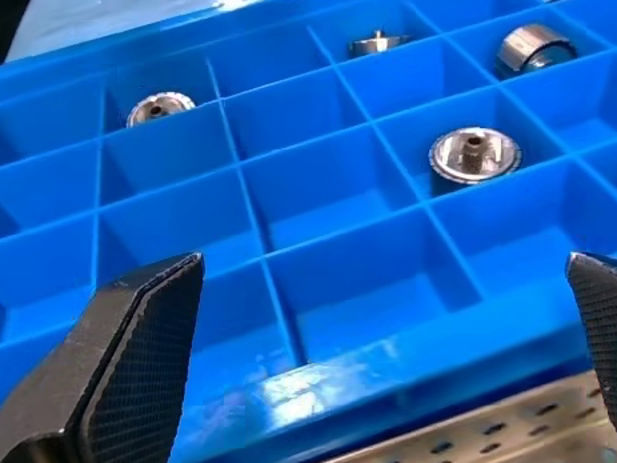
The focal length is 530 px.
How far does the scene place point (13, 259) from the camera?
0.18m

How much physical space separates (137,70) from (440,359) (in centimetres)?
19.6

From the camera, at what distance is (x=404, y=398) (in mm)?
116

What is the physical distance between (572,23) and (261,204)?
15.2 centimetres

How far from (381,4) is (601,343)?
0.678 ft

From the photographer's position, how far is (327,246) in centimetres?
15.9

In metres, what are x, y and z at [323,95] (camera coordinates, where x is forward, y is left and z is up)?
(0.223, -0.006, 0.058)

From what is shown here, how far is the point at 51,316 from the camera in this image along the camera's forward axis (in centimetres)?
18.6

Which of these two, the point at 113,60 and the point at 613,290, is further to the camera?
the point at 113,60

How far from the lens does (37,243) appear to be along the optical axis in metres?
0.18

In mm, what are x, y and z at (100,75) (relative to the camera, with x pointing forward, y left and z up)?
(238, 95, 71)

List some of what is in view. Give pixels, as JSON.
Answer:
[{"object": "blue tray", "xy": [303, 332]}]

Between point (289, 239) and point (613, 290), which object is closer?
point (613, 290)

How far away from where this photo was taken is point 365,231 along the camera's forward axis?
160mm

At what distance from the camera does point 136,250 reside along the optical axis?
193 mm

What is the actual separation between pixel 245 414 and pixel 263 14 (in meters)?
0.19

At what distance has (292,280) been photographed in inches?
6.50

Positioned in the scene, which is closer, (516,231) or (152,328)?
(152,328)
